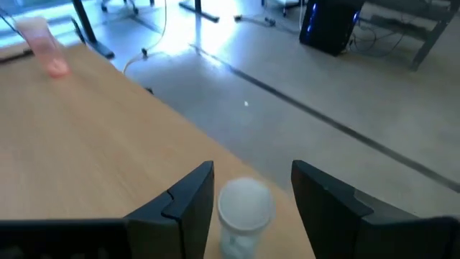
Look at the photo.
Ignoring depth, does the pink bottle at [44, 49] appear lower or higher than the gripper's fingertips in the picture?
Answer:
higher
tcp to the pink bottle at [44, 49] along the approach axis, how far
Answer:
170 mm
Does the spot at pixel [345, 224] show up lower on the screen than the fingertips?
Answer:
yes
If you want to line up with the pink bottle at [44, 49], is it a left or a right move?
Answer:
left
